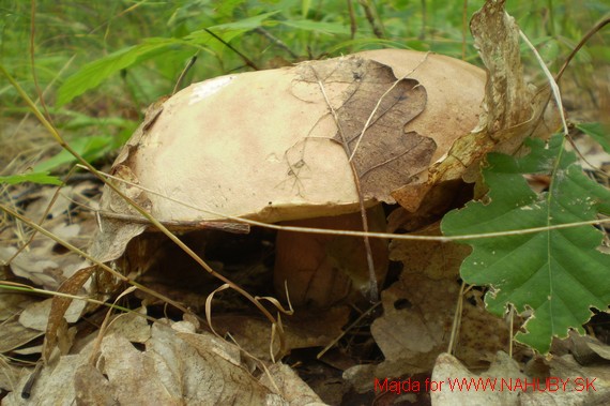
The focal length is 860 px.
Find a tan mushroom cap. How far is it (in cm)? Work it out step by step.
Position in the image: (279, 143)
Opposite edges: (135, 178), (482, 91)
Span in pixels = sqrt((482 - 135)**2 + (178 - 91)**2) = 358 px
Physical span ~ 12.3 cm
Distance = focal length * physical span / span in pixels = 860 * 12.3 / 358 = 29.5 cm
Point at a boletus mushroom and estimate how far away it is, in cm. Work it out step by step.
Position in the image: (303, 155)
Opposite edges: (104, 200), (476, 114)
Span in pixels = sqrt((476 - 104)**2 + (200 - 114)**2) = 382 px
Physical span ~ 13.2 cm
Distance = focal length * physical span / span in pixels = 860 * 13.2 / 382 = 29.7 cm
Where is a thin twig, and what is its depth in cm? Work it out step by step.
Position in the image: (360, 195)
Opposite edges: (313, 66), (377, 300)
Span in pixels = sqrt((377 - 313)**2 + (300 - 66)**2) = 243 px
Physical span ~ 8.3 cm
Distance = focal length * physical span / span in pixels = 860 * 8.3 / 243 = 29.4 cm
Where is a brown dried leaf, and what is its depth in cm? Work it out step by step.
Position in the image: (431, 312)
Opposite edges: (418, 232), (431, 366)
Span in pixels = sqrt((431 - 418)**2 + (366 - 232)**2) = 135 px
Physical span ~ 5.0 cm
Distance = focal length * physical span / span in pixels = 860 * 5.0 / 135 = 31.9 cm
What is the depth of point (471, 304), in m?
0.321
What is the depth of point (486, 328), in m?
0.315
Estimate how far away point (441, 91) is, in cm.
30.2
